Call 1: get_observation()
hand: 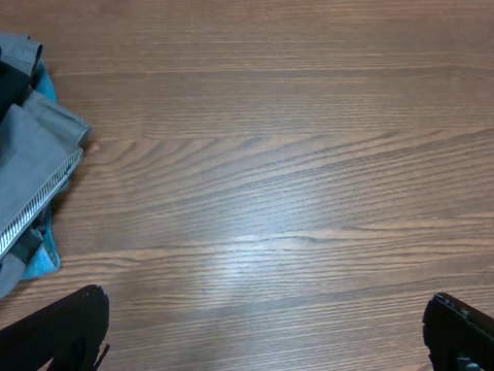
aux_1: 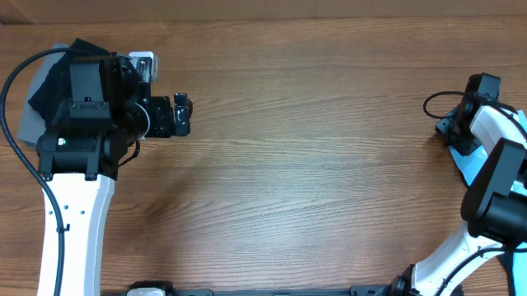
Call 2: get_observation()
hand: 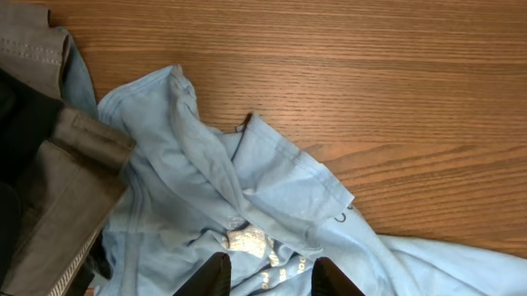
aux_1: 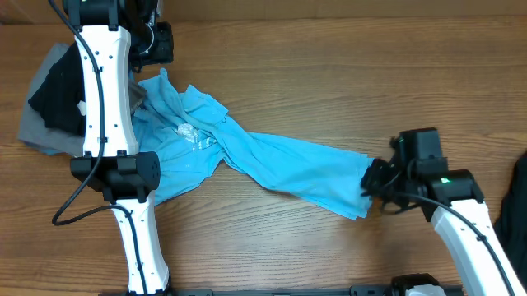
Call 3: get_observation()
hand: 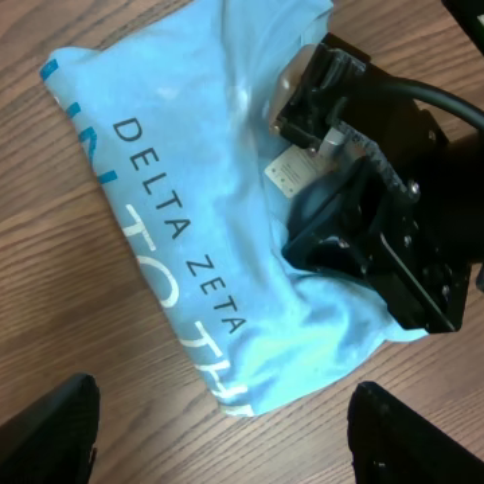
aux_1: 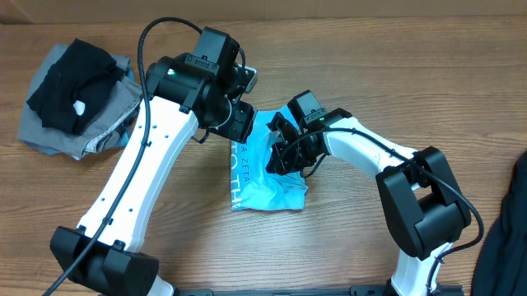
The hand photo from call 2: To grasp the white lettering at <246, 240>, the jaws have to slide left.
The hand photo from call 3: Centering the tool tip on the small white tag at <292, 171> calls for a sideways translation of 4.2 cm right.
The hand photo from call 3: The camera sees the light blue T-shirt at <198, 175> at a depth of 26.5 cm.
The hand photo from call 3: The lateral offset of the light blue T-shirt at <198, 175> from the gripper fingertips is 1.7 cm left.
